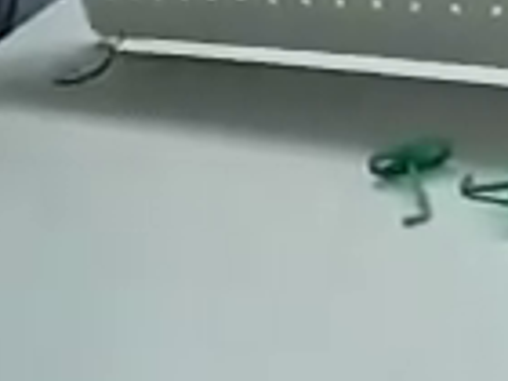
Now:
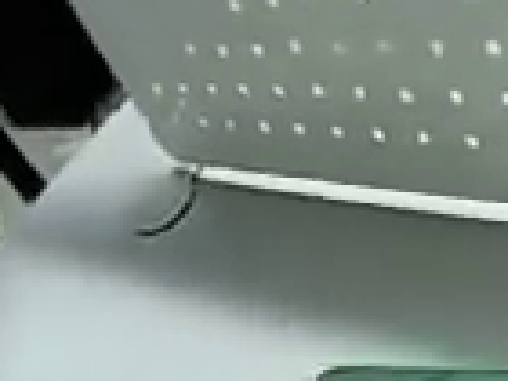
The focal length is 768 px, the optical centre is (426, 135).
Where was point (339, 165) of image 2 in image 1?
[237, 31]
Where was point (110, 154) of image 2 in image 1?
[35, 41]
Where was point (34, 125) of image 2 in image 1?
out of view
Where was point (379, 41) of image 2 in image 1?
out of view
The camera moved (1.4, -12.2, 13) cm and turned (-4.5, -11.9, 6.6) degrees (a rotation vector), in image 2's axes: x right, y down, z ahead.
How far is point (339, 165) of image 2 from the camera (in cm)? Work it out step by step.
In image 1: (237, 31)
Lens distortion: small
With the camera's turn undone = (237, 31) rotated by (4.5, 11.9, -6.6) degrees = (385, -14)
Disparity in y = -14 - 165 = -179 px
Pixels from centre = -14 - 135 = -149 px
Depth = (focal length * move down - pixels from centre * move ahead) / disparity = (768 * (-12.2) - (-149) * 13) / (-179) = (-9369.6 - (-1937)) / (-179) = -7432.6 / (-179) = 41.5 cm
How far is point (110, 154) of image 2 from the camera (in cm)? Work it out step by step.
In image 1: (35, 41)
Lens distortion: too large to triangulate
Estimated depth ≈ 56.8 cm
